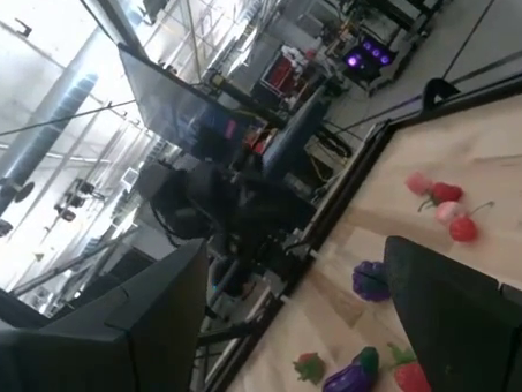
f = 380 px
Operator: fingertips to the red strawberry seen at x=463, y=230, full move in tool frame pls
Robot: Right: 19.0 cm, then down: 11.6 cm, then forward: 23.7 cm.
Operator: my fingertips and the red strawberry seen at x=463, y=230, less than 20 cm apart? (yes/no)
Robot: No.
